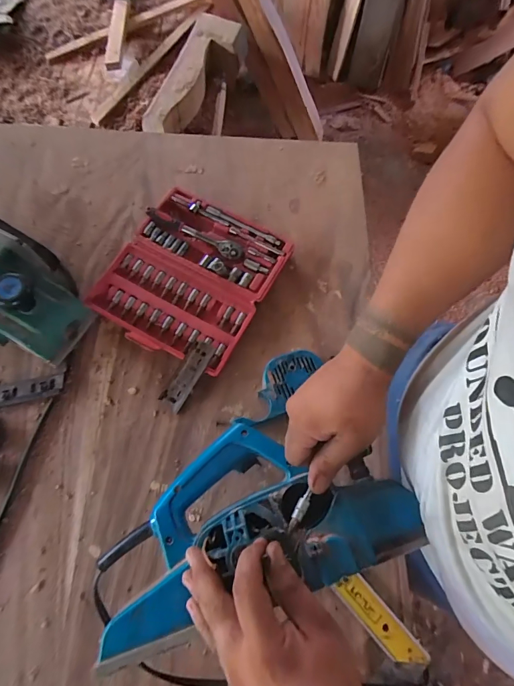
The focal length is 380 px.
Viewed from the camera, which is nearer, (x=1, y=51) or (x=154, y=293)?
(x=154, y=293)

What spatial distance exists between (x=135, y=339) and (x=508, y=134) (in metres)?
0.481

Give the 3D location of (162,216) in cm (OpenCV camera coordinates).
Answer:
(-15.7, -20.9, 62.4)

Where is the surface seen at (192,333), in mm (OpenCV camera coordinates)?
(-98, -14, 573)

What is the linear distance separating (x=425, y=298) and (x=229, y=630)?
0.318m

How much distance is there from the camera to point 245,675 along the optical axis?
266 millimetres

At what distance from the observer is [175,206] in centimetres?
65.6

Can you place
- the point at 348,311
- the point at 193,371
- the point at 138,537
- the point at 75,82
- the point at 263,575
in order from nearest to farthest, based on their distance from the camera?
the point at 263,575 → the point at 138,537 → the point at 193,371 → the point at 348,311 → the point at 75,82

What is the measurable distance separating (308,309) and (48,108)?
1246mm

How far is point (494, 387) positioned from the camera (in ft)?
0.799

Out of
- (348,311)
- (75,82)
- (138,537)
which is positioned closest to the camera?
(138,537)

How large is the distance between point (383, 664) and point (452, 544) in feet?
0.843

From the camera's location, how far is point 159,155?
72.5 centimetres

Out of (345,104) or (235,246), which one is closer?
(235,246)

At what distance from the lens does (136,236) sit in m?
0.630

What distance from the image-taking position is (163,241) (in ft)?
2.057

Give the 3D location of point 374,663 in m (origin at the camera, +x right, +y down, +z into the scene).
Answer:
(0.136, 0.371, 0.436)

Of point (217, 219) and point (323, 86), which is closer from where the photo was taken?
point (217, 219)

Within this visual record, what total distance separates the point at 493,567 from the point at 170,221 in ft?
1.946

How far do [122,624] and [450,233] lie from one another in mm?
457

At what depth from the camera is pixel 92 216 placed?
66.4cm

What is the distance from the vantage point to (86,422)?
1.743 ft

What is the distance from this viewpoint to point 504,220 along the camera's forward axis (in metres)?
0.326
